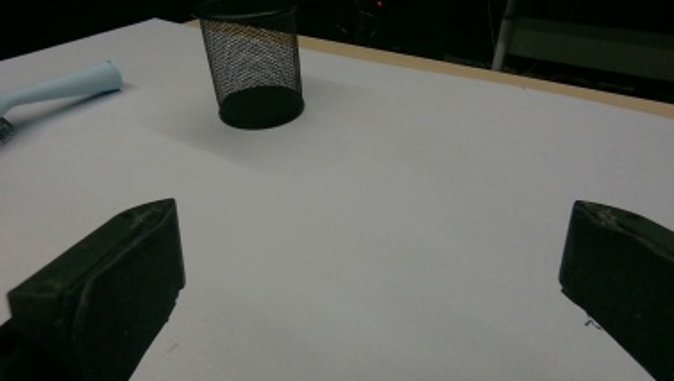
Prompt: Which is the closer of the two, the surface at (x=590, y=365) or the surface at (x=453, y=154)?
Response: surface at (x=590, y=365)

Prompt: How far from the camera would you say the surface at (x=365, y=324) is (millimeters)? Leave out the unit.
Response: 195

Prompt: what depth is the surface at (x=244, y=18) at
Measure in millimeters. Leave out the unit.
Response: 290

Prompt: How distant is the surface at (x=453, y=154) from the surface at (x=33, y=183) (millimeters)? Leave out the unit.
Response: 327

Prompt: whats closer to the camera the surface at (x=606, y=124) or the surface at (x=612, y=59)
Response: surface at (x=606, y=124)

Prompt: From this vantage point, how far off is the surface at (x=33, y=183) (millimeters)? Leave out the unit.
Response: 295

